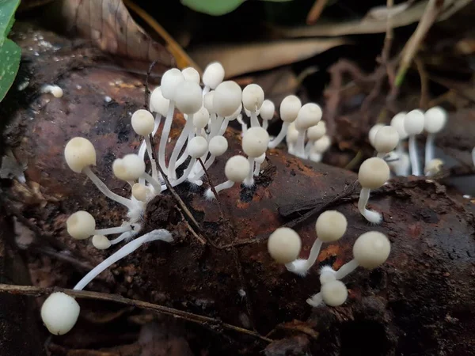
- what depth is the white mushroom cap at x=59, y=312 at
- 4.2 inches.
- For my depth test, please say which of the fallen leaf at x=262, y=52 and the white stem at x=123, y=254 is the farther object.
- The fallen leaf.
